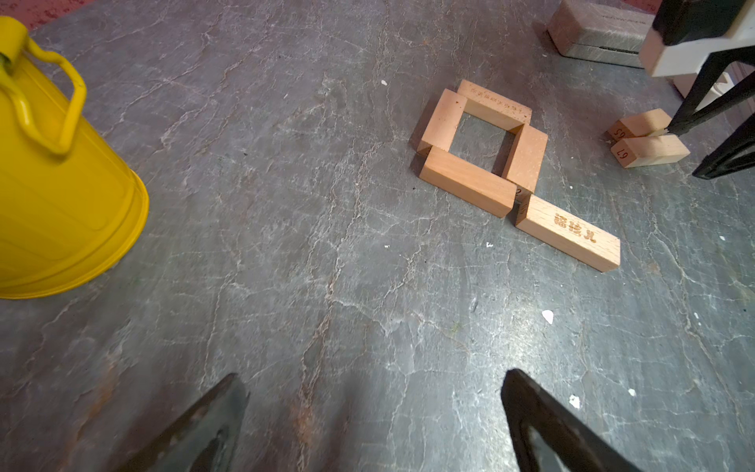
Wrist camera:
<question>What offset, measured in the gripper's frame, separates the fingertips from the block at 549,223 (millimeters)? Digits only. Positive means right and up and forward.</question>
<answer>137, 1, 126</answer>
